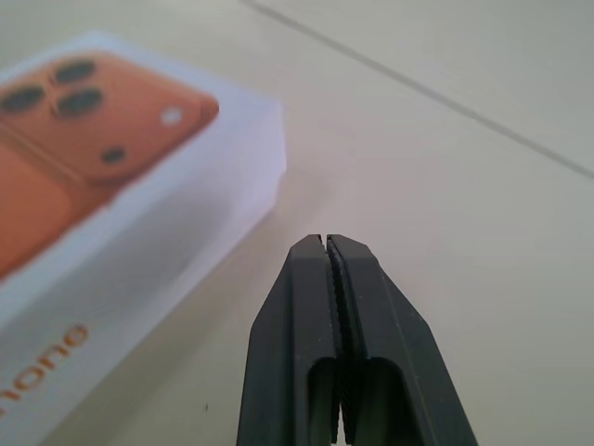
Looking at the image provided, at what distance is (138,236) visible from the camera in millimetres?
102

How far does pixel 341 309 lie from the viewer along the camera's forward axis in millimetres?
69

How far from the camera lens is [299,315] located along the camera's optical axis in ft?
0.207

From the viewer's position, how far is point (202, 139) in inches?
4.55

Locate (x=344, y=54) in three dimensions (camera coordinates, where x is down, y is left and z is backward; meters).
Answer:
(-0.103, -0.032, -0.223)

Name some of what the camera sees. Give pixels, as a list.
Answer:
- side wall (187,214)

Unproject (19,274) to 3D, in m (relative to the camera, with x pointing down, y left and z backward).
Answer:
(0.013, 0.066, -0.088)

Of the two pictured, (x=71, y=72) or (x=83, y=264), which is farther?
(x=71, y=72)

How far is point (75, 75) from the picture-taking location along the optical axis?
0.130 meters

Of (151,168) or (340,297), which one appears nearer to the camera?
(340,297)

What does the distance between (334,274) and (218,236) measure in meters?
0.065

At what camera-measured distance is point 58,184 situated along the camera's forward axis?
104 mm

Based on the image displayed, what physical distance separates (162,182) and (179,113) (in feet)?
0.095

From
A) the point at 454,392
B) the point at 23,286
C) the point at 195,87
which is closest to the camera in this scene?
the point at 454,392

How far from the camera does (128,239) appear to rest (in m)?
0.100

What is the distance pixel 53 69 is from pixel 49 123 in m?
0.028

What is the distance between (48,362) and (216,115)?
0.087 metres

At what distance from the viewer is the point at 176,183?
0.106 metres
